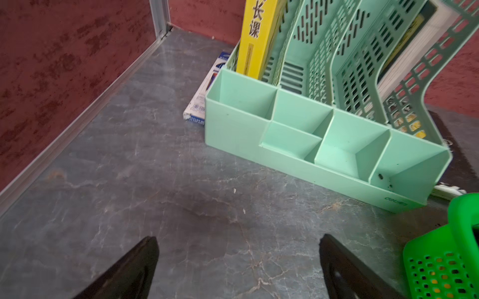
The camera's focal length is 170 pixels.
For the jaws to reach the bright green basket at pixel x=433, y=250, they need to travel 0.23 m right, 0.10 m down and 0.06 m forward.
